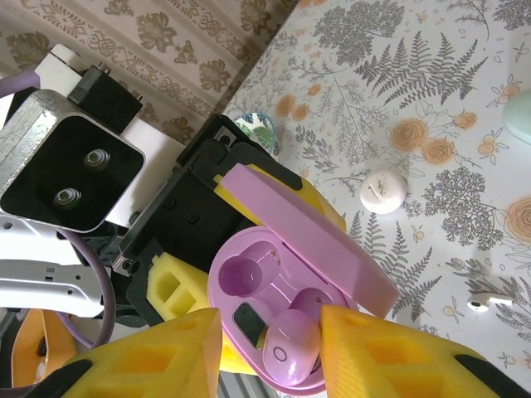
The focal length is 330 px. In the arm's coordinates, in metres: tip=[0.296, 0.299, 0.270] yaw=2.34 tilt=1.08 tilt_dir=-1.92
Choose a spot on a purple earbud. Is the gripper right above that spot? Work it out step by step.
Purple earbud: at (292, 344)
Going straight down, the gripper lands at: (279, 323)
Offset right in the picture ≈ 0.004 m
Offset up in the picture ≈ -0.006 m
Picture right, in the arm's axes = (cos(yaw), sin(yaw)) = (cos(2.34), sin(2.34)) = (-0.696, 0.718)
Picture up, in the arm's axes = (-sin(yaw), cos(yaw)) = (-0.718, -0.696)
Move = offset right × picture right + offset up × picture up = 0.004 × (-0.696, 0.718) + (-0.006) × (-0.718, -0.696) = (0.002, 0.007) m
Goal = tip + move = (0.296, 0.299) + (0.002, 0.007) = (0.298, 0.306) m
Length of the move = √(0.002² + 0.007²) = 0.007 m
Lined up (within 0.02 m)? 0.007 < 0.02, so yes
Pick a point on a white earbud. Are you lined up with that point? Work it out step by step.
White earbud: at (478, 302)
Going straight down, the gripper lands at: (279, 323)
Offset right in the picture ≈ 0.022 m
Offset up in the picture ≈ 0.031 m
Picture right, in the arm's axes = (cos(yaw), sin(yaw)) = (cos(2.34), sin(2.34)) = (-0.696, 0.718)
Picture up, in the arm's axes = (-sin(yaw), cos(yaw)) = (-0.718, -0.696)
Move = offset right × picture right + offset up × picture up = 0.022 × (-0.696, 0.718) + 0.031 × (-0.718, -0.696) = (-0.038, -0.006) m
Goal = tip + move = (0.296, 0.299) + (-0.038, -0.006) = (0.258, 0.293) m
Length of the move = √((-0.038)² + (-0.006)²) = 0.038 m
Lined up (within 0.02 m)? 0.038 ≥ 0.02, so no
